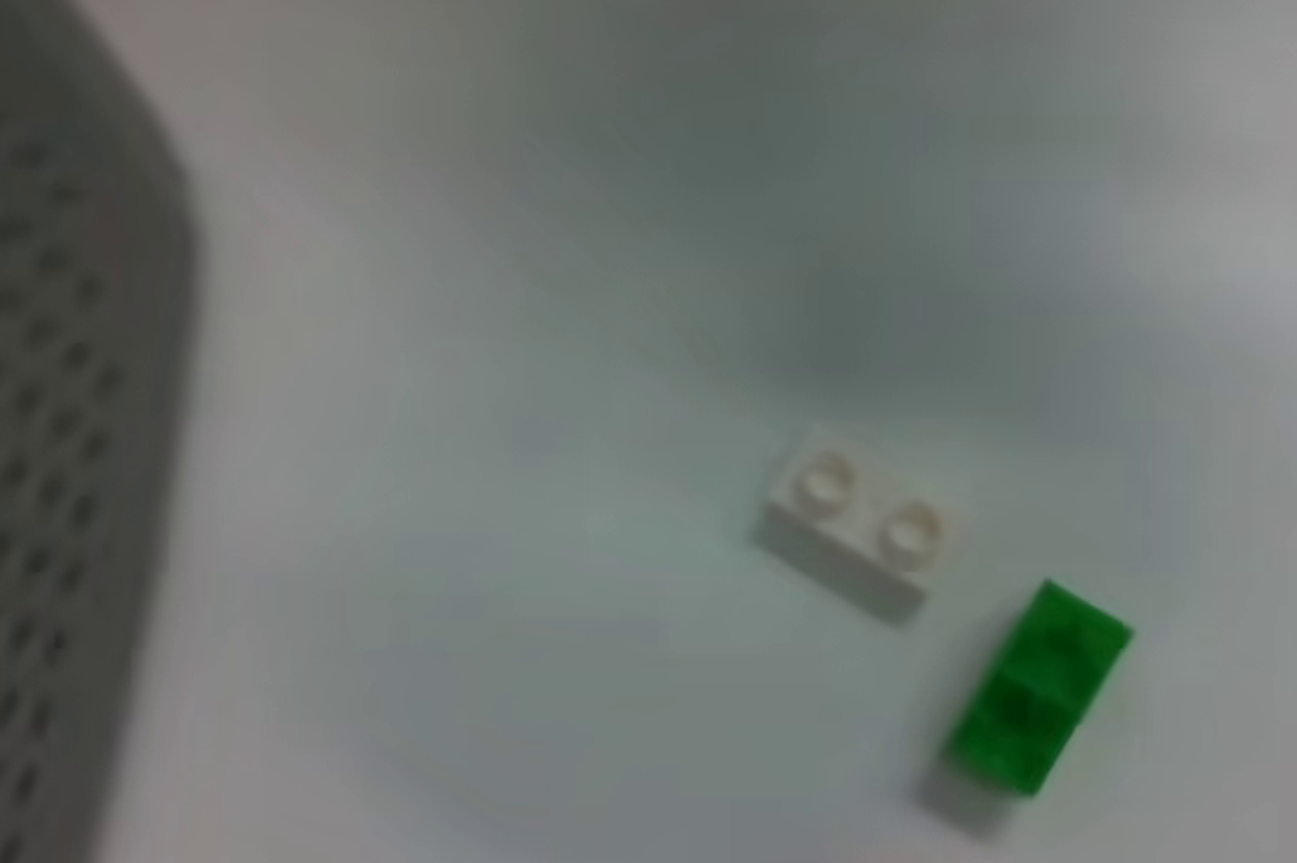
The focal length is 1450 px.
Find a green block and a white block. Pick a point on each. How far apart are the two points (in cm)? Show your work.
Green block: pixel (1055, 663), depth ≈ 23.4 cm
White block: pixel (838, 492), depth ≈ 24.2 cm
Gap across the image ≈ 4.4 cm
Depth gap = 24.2 - 23.4 = 0.8 cm
Straight-line distance = √(gap across the image² + depth gap²) = √(4.4² + 0.8²) = 4.5 cm
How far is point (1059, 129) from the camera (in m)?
0.261
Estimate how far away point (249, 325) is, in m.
0.264
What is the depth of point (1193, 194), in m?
0.257
